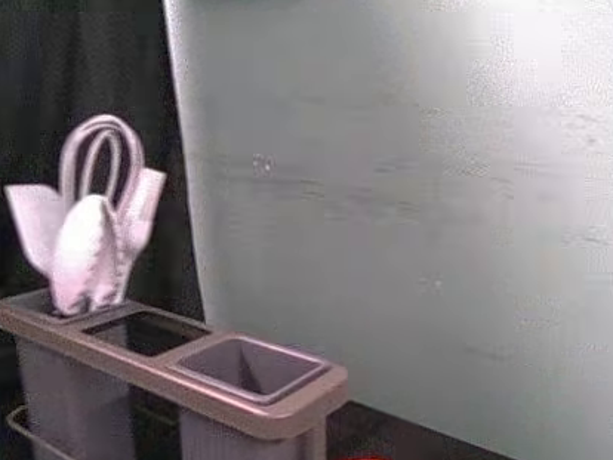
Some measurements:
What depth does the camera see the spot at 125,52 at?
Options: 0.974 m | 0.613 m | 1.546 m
0.974 m

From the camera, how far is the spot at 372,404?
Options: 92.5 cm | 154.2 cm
92.5 cm

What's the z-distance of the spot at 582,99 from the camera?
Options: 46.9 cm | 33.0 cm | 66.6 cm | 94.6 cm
66.6 cm

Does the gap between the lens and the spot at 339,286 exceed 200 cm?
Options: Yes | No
No

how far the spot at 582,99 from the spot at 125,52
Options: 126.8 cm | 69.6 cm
69.6 cm

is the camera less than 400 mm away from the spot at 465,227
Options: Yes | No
No

